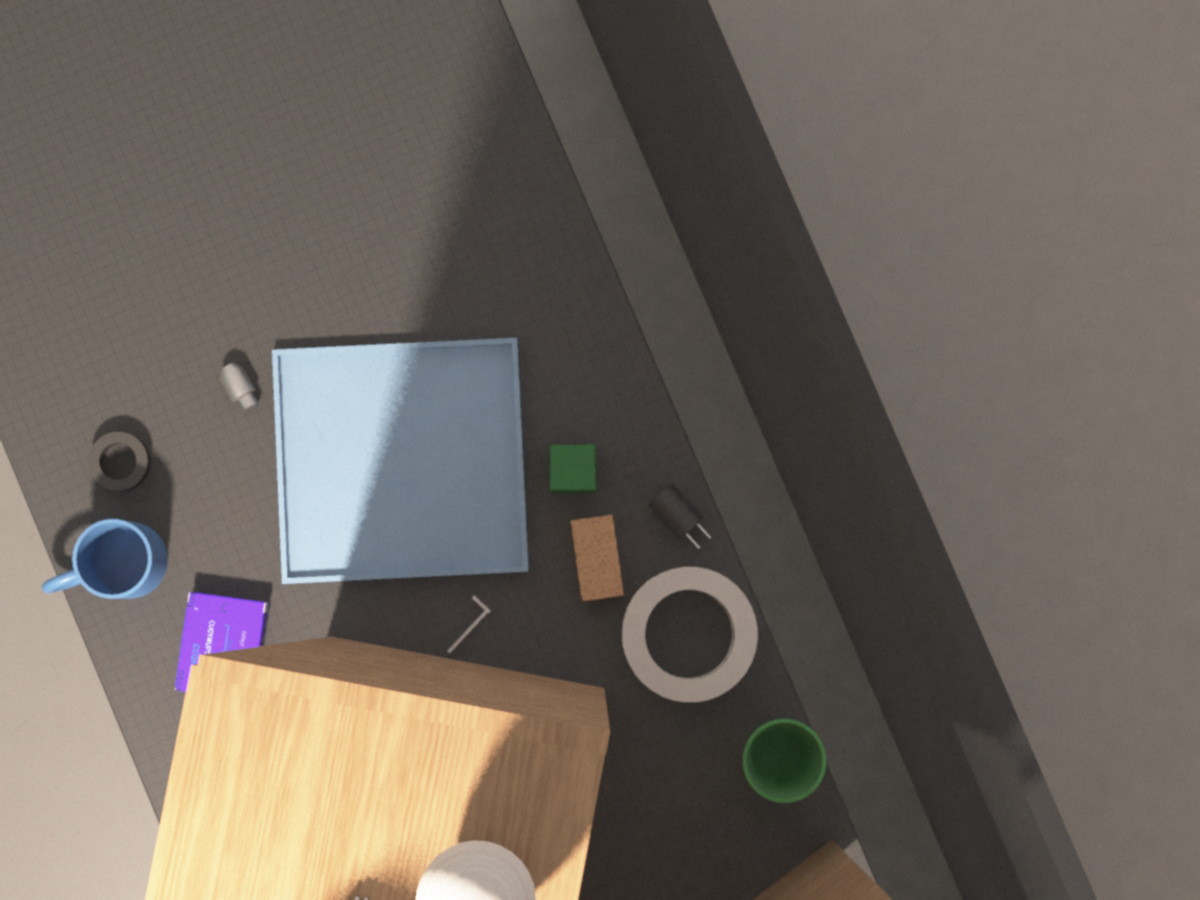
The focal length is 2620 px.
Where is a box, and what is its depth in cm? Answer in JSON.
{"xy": [597, 558], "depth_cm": 223.4}
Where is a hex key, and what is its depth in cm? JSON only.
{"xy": [472, 625], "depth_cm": 224.7}
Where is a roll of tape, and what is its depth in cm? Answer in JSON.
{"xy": [736, 651], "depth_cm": 220.3}
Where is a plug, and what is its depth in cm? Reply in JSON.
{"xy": [238, 386], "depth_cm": 224.0}
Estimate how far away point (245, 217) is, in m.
2.27
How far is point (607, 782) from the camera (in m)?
2.24
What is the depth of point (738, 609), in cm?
220.5
